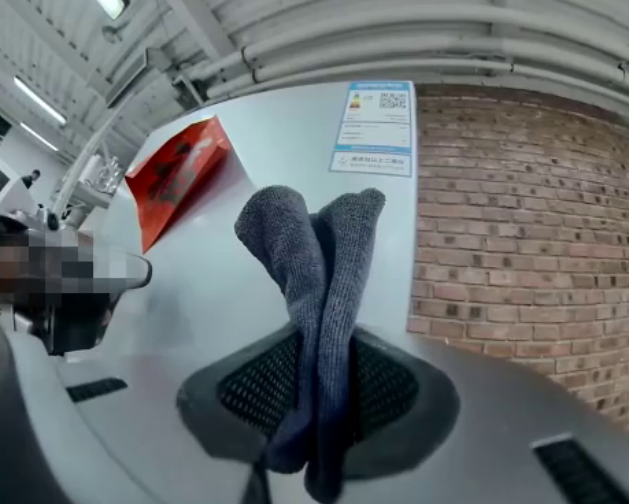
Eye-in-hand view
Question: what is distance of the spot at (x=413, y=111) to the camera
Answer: approx. 153 mm

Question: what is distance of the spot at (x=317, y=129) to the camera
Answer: approx. 176 mm

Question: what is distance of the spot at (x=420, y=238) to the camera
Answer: approx. 682 mm

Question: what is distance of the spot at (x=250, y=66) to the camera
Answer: approx. 1030 mm

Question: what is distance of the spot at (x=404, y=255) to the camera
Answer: approx. 126 mm

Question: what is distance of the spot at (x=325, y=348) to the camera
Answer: approx. 89 mm

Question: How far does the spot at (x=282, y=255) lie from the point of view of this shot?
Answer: approx. 106 mm

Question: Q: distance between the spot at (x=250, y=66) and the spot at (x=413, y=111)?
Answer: approx. 1499 mm

